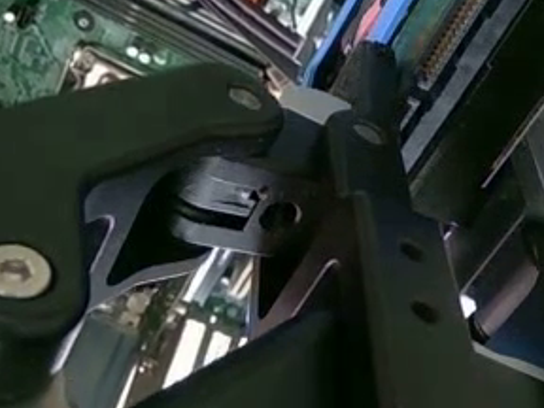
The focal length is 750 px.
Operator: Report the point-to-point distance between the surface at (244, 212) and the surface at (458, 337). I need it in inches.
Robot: 1.8
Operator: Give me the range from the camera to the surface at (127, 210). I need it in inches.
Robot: 3.9
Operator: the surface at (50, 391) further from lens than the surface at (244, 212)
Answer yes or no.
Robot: No.
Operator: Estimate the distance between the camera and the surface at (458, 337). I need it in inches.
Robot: 3.2
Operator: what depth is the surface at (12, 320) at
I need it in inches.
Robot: 2.7
